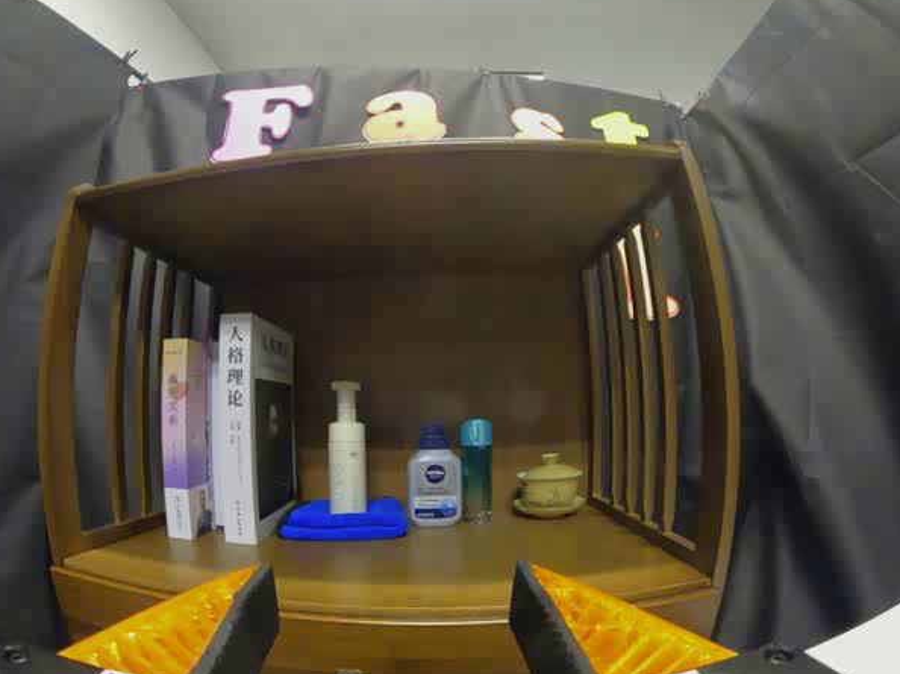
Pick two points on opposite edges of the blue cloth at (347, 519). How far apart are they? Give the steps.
Real span ≈ 13.0 cm
Edges: (283, 522), (404, 517)
Span in the image = √((404 - 283)² + (522 - 517)²) = 121 px
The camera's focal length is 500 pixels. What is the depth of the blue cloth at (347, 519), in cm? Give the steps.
Distance from the camera = focal length × real span / span in the image = 500 × 13.0 / 121 = 53.7 cm
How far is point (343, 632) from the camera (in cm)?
30.7
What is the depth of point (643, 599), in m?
0.306
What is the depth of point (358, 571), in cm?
40.0
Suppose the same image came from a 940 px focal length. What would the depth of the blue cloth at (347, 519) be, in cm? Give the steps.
Distance from the camera = focal length × real span / span in the image = 940 × 13.0 / 121 = 101.0 cm
